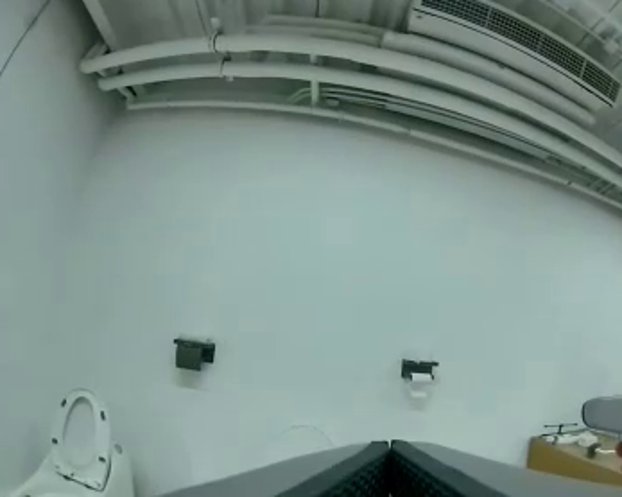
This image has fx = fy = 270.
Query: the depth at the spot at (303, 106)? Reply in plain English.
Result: Relative to the camera, the spot at (303, 106) sits at a depth of 1.65 m.
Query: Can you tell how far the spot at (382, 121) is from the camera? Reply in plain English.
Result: The estimated depth of the spot at (382, 121) from the camera is 1.64 m.
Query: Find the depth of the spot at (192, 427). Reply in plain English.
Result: In this image, the depth of the spot at (192, 427) is roughly 1.18 m.
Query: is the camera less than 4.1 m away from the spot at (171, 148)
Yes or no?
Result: yes
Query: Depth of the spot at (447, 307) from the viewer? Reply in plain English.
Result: The camera is separated from the spot at (447, 307) by 1.29 m.
